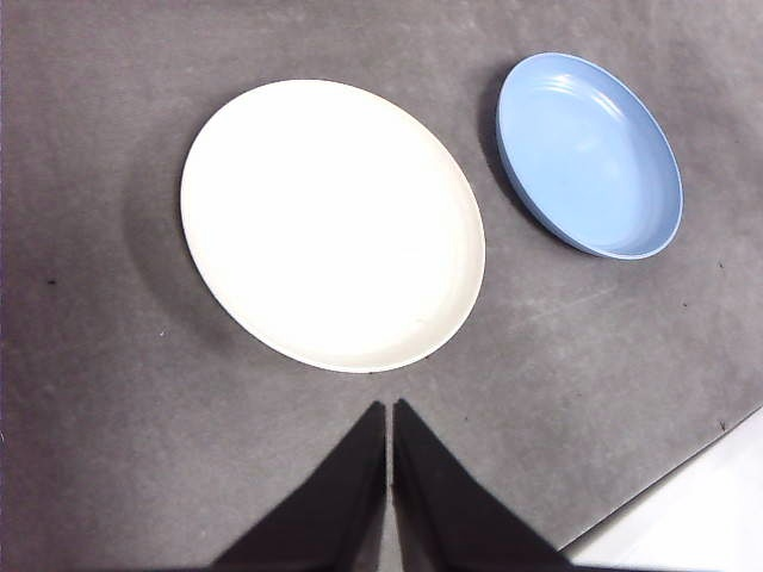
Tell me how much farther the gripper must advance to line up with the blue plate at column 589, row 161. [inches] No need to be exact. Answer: 16
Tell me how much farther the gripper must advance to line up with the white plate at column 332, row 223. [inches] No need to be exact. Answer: 10
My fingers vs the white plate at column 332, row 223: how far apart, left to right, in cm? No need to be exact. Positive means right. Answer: -4
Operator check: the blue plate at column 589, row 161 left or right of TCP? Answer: right
